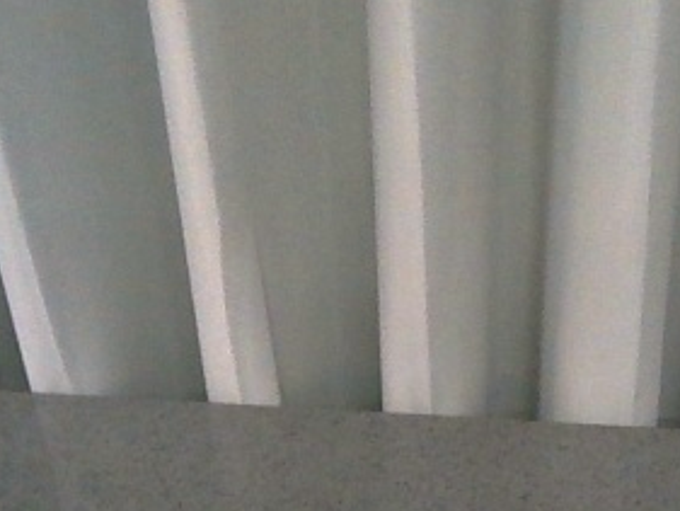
range the pleated white curtain at (584, 76) to the surface at (499, 47)	54 millimeters.
depth to the surface at (42, 267)	654 millimeters.
the surface at (235, 211) ↔ the surface at (647, 386) distance	289 millimeters.
